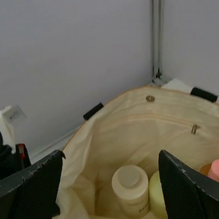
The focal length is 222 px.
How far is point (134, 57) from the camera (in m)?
0.726
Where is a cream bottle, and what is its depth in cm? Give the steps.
Location: (130, 191)
Endpoints: (114, 192), (149, 191)
Span in pixels = sqrt((149 - 114)^2 + (192 - 191)^2) = 35 px
Real span: about 6.5 cm
Depth = focal length * real span / span in pixels = 222 * 6.5 / 35 = 41.2 cm
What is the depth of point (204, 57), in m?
0.607
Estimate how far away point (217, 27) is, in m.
0.523
